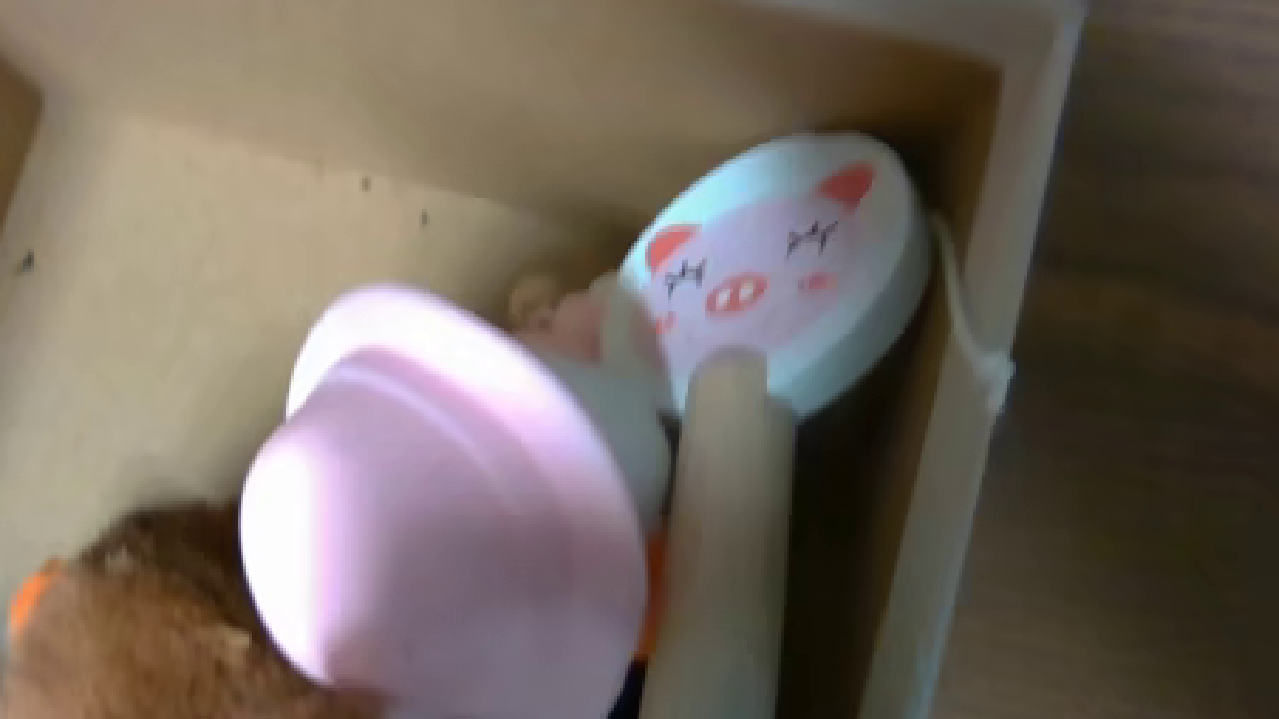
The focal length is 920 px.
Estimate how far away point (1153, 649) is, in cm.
18.8
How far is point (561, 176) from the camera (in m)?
0.174
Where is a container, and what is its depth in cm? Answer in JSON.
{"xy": [15, 193], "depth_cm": 20.8}
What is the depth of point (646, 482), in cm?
11.1
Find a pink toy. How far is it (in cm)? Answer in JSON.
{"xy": [442, 519], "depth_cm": 10.8}
